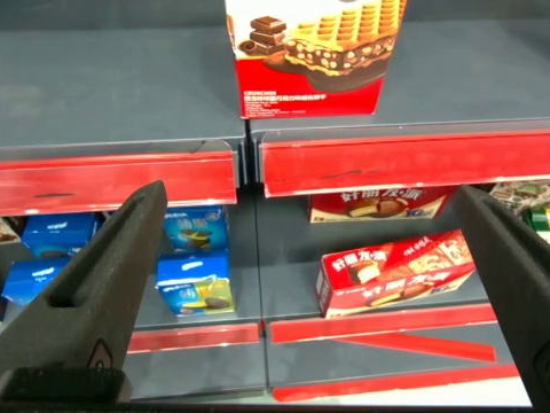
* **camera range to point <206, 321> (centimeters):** 57.4
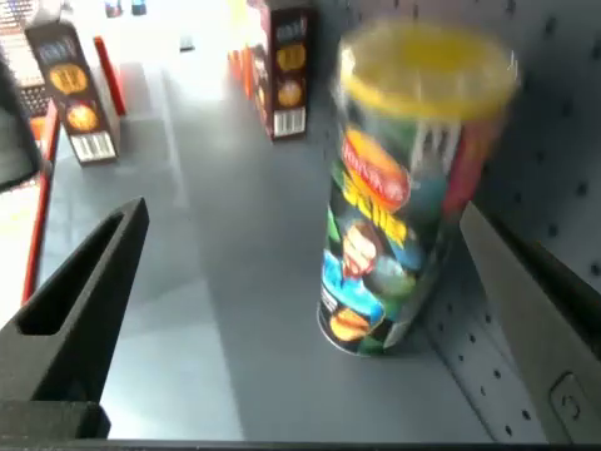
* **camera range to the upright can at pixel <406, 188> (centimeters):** 18.8
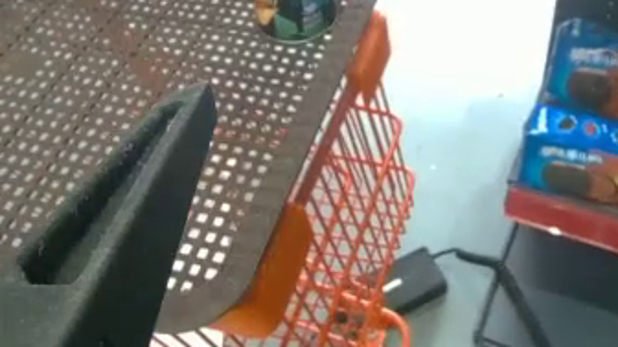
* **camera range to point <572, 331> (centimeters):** 91.7
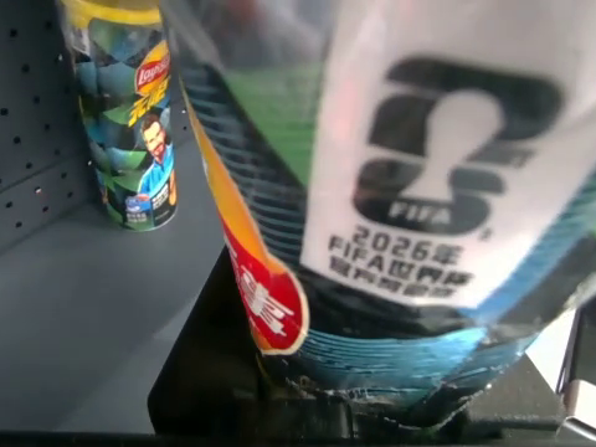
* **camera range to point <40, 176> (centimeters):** 32.2
